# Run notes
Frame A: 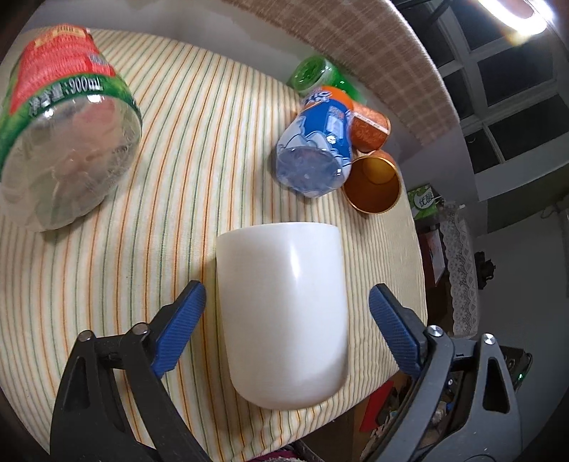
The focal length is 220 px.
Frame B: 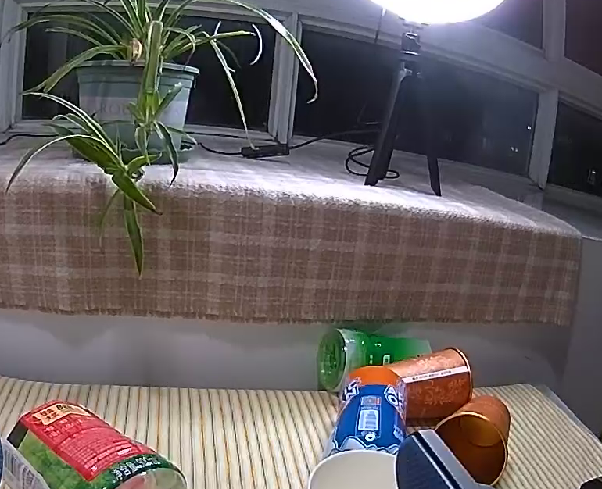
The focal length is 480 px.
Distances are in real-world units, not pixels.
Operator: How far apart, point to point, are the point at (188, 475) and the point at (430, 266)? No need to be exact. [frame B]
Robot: 13 in
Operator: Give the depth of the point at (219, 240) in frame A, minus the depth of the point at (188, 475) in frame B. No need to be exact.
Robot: -9 in
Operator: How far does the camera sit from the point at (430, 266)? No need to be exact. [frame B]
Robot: 20 in
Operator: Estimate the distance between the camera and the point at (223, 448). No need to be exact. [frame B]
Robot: 14 in
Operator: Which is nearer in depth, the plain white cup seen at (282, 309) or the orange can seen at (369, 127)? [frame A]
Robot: the plain white cup
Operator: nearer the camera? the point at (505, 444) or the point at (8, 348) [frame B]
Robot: the point at (505, 444)
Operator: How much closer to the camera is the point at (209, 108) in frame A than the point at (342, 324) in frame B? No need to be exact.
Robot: 13 in
